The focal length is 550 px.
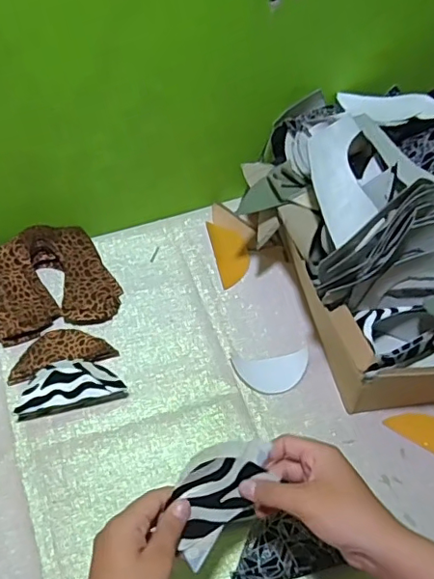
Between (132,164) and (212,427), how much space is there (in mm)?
328

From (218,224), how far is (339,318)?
0.259 m

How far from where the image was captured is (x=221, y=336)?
678mm

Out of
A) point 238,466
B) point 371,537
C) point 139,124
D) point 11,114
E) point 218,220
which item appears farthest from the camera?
point 218,220

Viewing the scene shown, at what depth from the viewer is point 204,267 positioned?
73.2 centimetres

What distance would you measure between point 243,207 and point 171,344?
0.183m

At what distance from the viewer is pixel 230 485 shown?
420 millimetres

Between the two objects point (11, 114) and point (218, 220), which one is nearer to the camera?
point (11, 114)

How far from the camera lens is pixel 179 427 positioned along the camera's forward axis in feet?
2.005

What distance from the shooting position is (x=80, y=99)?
1.953 feet

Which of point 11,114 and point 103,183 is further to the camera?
point 103,183

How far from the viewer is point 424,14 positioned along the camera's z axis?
2.185 feet

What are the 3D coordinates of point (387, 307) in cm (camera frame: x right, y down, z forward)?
(17.9, 2.0, 59.4)

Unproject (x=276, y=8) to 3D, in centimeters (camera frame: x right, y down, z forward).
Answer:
(5.8, -27.8, 58.7)

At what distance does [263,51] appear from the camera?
0.616 meters

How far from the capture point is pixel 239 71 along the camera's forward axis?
0.627 metres

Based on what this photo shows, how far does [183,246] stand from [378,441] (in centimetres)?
35.1

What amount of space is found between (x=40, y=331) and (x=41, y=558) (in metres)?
0.265

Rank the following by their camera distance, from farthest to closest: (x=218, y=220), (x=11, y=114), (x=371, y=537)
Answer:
(x=218, y=220)
(x=11, y=114)
(x=371, y=537)

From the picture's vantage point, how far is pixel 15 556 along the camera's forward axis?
52.7 cm

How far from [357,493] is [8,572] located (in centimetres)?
36.5

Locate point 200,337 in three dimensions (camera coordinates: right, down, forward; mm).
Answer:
(-22, 60, 678)
